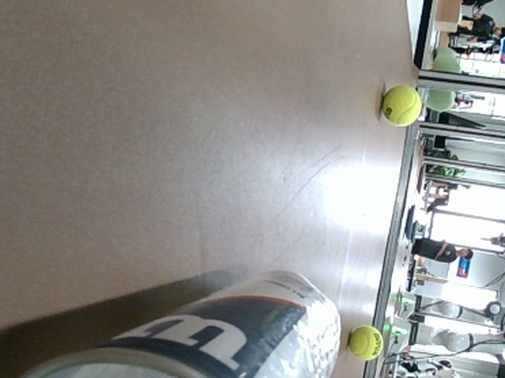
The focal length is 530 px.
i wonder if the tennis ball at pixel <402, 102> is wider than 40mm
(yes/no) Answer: Yes.
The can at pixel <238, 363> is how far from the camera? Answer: About 14.4cm.
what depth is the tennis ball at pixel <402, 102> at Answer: About 90.3cm.
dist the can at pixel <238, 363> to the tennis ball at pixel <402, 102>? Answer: About 82.7cm.
